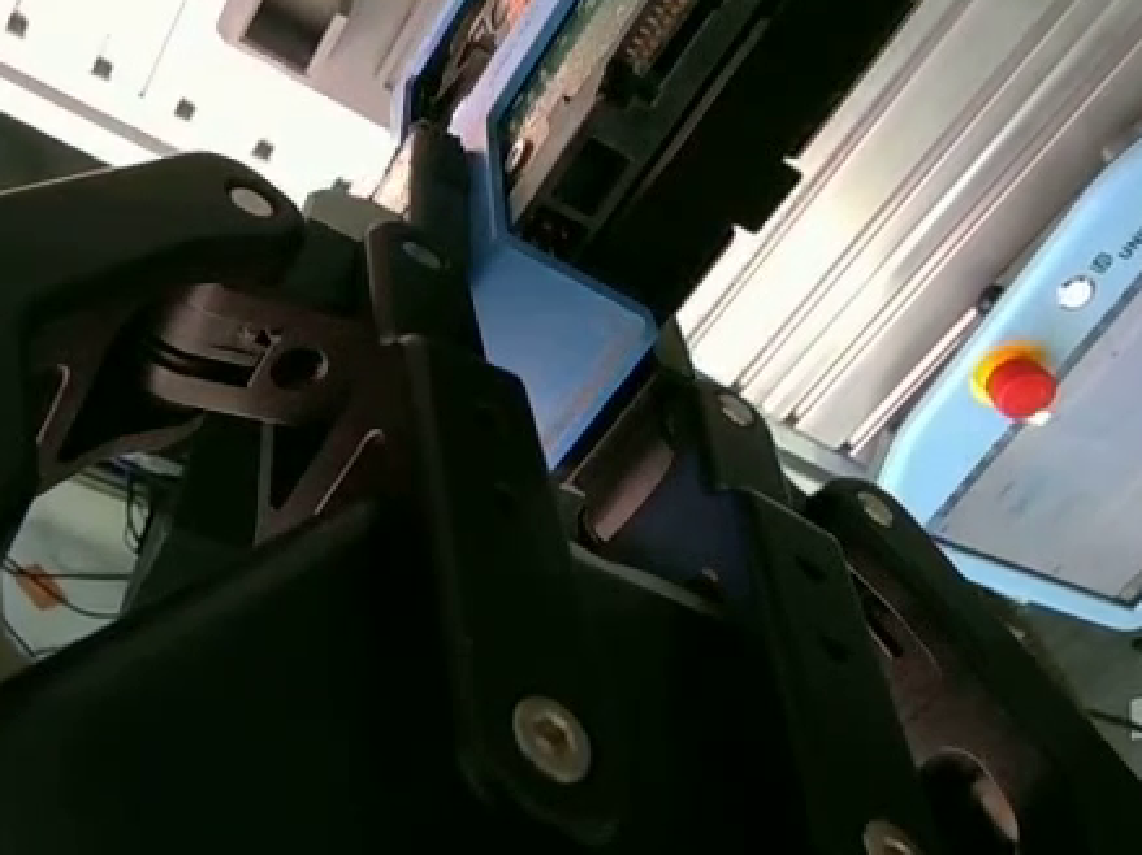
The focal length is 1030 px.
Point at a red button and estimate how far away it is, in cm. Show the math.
Location: (1021, 388)
Endpoints: (998, 410), (1043, 366)
Apparent size = √((1043 - 998)² + (410 - 366)²) = 63 px
Actual size ≈ 2.8 cm
Depth = focal length · actual size / apparent size = 1030 · 2.8 / 63 = 45.8 cm
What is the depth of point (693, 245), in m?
0.131
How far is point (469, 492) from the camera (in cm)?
8.1
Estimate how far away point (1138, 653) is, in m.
1.822
